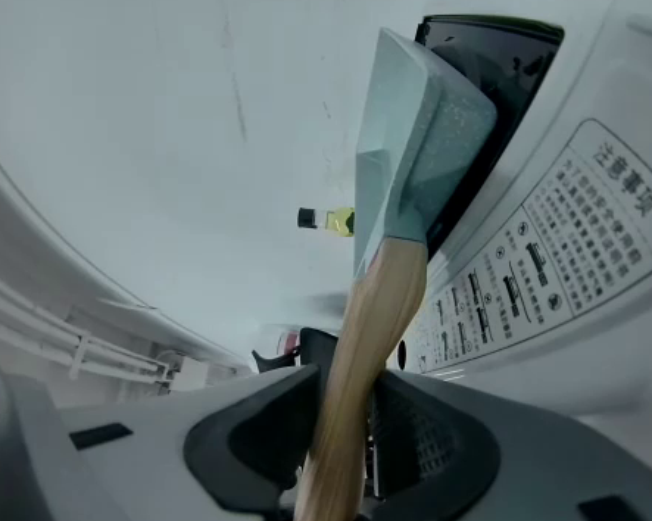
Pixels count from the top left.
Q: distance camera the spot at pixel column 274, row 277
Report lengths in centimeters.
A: 76.4 cm
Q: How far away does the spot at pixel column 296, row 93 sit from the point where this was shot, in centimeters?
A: 27.1 cm
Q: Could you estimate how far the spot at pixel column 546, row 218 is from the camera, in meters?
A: 0.054 m
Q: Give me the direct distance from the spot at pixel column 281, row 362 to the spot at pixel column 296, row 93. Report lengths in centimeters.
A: 91.7 cm
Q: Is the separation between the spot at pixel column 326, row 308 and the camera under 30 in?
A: no
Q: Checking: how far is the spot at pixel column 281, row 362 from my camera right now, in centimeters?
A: 88.7 cm
